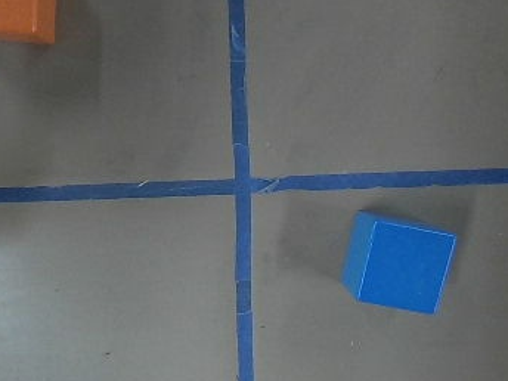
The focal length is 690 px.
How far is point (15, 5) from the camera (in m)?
0.37
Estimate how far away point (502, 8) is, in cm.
41.3
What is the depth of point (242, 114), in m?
0.43
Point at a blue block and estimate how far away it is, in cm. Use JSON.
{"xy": [397, 262], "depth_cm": 39.7}
